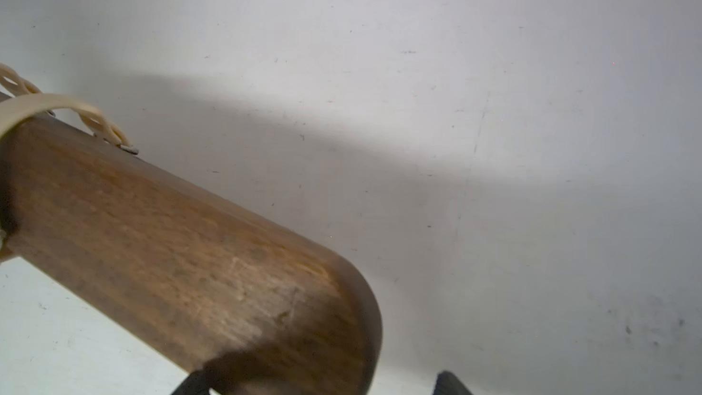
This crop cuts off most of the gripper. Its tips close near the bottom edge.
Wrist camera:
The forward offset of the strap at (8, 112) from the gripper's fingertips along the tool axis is 6 cm.
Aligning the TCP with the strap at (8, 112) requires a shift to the left.
